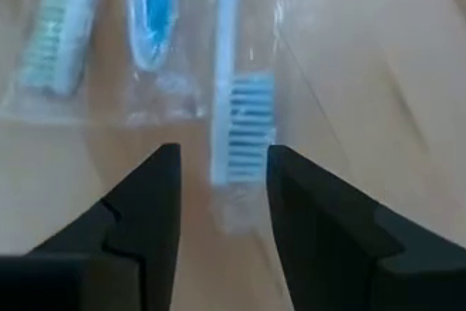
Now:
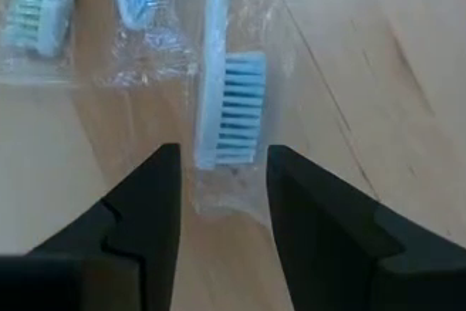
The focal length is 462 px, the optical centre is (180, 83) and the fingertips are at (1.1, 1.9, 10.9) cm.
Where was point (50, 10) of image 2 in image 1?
[66, 52]
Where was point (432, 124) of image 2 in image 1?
[430, 165]
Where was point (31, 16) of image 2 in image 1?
[49, 58]
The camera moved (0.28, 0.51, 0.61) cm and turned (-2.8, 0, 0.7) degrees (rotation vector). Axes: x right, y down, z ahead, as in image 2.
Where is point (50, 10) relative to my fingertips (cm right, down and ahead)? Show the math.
In image 1: (66, 52)
Lens distortion: small
Corrected for the turn = (66, 52) rotated by (2.8, 0, -0.7) degrees = (65, 31)
Disparity in y = 31 - 10 = 21 px
Pixels from centre = 31 - 83 = -52 px
Depth = (focal length × move down - pixels from centre × move ahead) / disparity = (462 × 0.51 - (-52) × 0.61) / 21 = (235.62 - (-31.72)) / 21 = 267.34 / 21 = 12.7 cm
Right of the camera = (x - centre x) × depth / focal length = (50 - 180) × 12.7 / 462 = -3.6 cm
Down from the camera = (y - centre y) × depth / focal length = (10 - 83) × 12.7 / 462 = -2.0 cm
Offset = (right, down, depth) - fingertips = (-3.6, -2.0, 12.7) - (1.1, 1.9, 10.9) = (-4.7, -3.9, 1.8) cm
Between the fingers? no
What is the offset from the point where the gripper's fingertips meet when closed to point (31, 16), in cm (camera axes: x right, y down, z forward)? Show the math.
In image 1: (49, 58)
Lens distortion: small
Corrected for the turn = (49, 58) rotated by (2.8, 0, -0.7) degrees = (48, 37)
Disparity in y = 37 - 16 = 21 px
Pixels from centre = 37 - 83 = -46 px
Depth = (focal length × move down - pixels from centre × move ahead) / disparity = (462 × 0.51 - (-46) × 0.61) / 21 = (235.62 - (-28.06)) / 21 = 263.68 / 21 = 12.6 cm
Right of the camera = (x - centre x) × depth / focal length = (31 - 180) × 12.6 / 462 = -4.1 cm
Down from the camera = (y - centre y) × depth / focal length = (16 - 83) × 12.6 / 462 = -1.8 cm
Offset = (right, down, depth) - fingertips = (-4.1, -1.8, 12.6) - (1.1, 1.9, 10.9) = (-5.2, -3.7, 1.7) cm
Between the fingers? no
